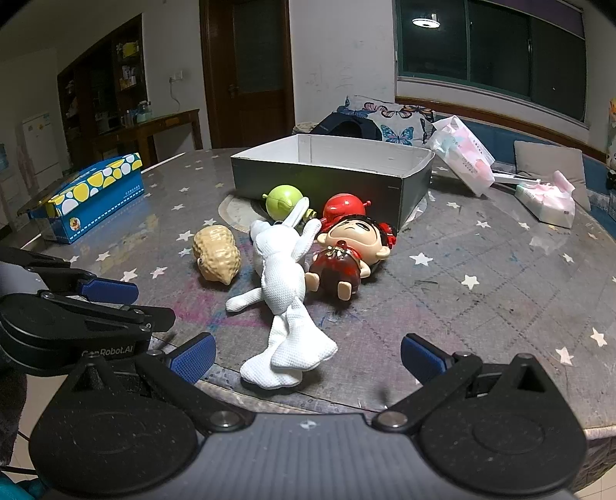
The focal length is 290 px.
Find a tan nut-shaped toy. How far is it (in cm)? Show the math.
Location: (219, 261)
Opposite edges: (197, 263), (237, 248)
Size in pixels = sqrt((237 - 197)^2 + (263 - 248)^2) = 43 px
Real size ≈ 4.0 cm
Distance = focal length * real size / size in pixels = 290 * 4.0 / 43 = 27.0 cm
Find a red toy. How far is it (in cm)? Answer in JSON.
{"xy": [341, 205], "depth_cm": 30.7}
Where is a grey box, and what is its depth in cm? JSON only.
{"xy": [330, 157], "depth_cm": 53.4}
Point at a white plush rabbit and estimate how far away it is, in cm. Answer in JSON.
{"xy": [298, 346], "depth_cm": 16.9}
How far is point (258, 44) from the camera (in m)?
1.996
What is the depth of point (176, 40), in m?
1.897
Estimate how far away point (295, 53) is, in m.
1.783
